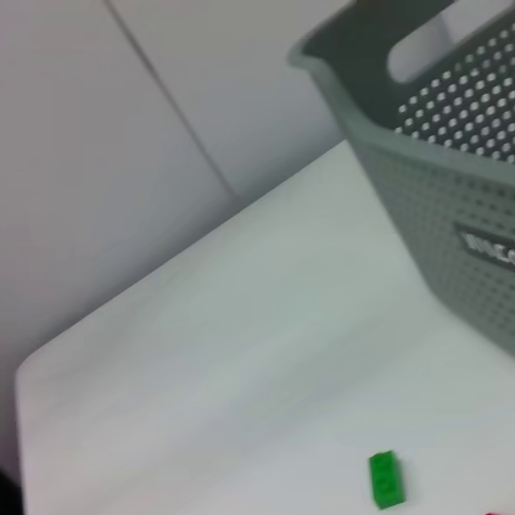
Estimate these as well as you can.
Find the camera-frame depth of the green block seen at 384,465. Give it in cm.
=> 41.5 cm
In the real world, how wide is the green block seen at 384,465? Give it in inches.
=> 0.7 in
